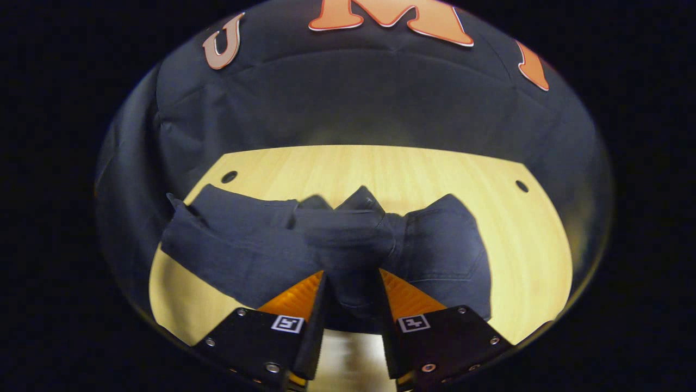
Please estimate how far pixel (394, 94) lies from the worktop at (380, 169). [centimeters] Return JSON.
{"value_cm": 21.1}
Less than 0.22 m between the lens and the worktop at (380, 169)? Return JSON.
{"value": false}
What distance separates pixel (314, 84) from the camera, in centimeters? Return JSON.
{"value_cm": 32.0}
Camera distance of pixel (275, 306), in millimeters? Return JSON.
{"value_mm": 80}
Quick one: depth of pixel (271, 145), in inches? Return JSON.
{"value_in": 20.0}
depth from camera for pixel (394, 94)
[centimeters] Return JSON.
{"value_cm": 32.4}
